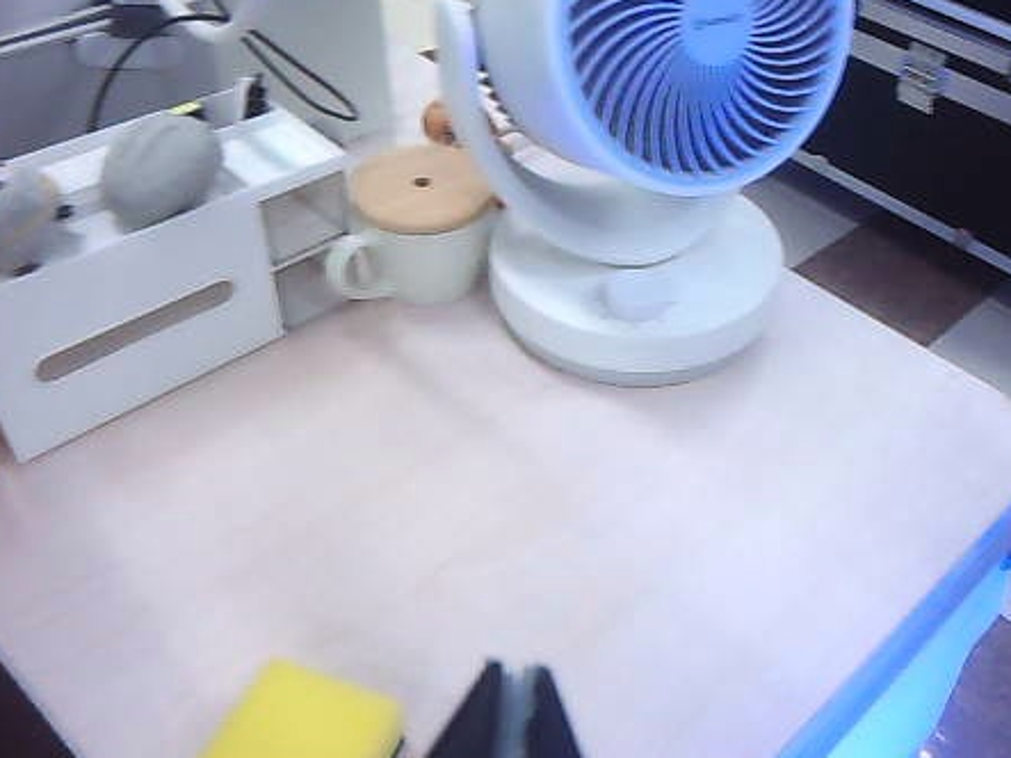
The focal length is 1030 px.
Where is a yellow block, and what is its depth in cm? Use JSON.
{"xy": [306, 745], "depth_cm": 45.0}
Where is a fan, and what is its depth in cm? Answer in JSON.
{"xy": [656, 26], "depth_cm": 55.3}
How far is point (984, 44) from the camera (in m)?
1.755
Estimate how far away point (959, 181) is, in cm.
187.7
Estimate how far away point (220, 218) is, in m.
0.620
